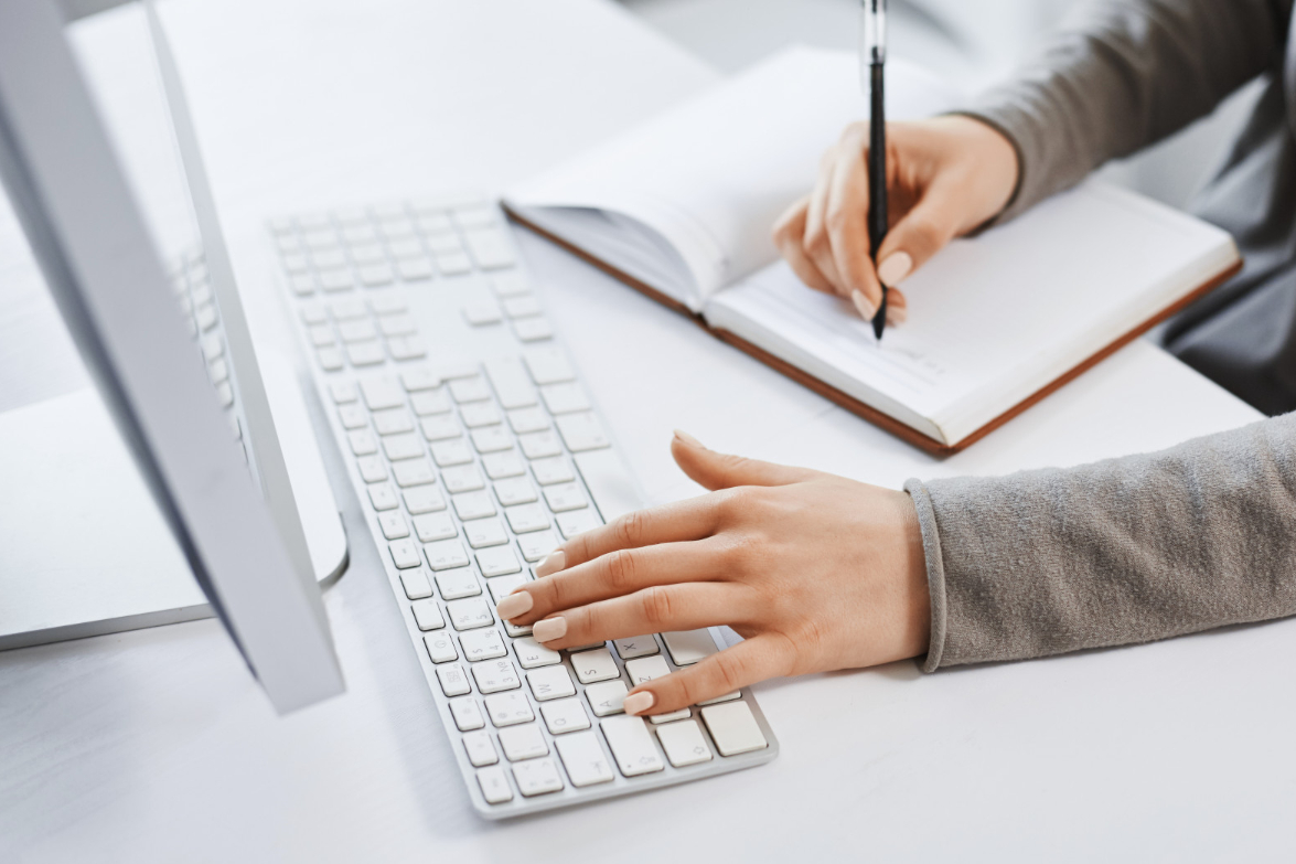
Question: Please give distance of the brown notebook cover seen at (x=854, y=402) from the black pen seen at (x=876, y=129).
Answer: 4.8 inches or so.

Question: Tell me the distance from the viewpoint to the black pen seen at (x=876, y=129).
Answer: That's 33.1 inches.

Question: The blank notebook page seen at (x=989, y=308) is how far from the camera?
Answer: Close to 33.2 inches.

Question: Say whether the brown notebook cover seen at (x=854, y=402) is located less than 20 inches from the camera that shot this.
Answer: No.

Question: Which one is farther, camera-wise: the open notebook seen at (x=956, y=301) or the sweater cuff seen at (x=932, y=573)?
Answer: The open notebook, I'd say.

